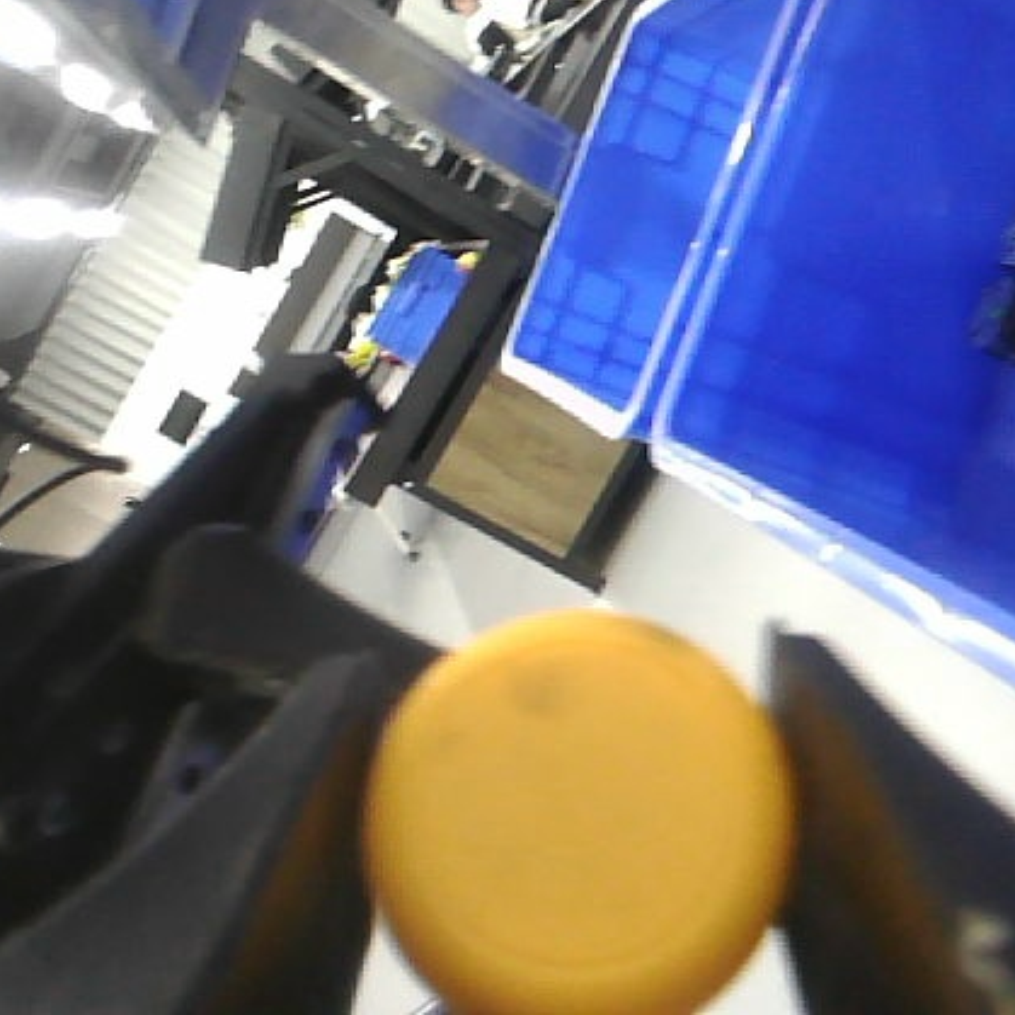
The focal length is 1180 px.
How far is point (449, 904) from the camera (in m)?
0.094
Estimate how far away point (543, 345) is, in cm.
101.3
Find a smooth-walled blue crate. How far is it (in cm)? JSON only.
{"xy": [606, 301], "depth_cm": 101.6}
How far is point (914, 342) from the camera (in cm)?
60.2
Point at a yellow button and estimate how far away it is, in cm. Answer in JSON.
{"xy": [580, 803], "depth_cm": 9.8}
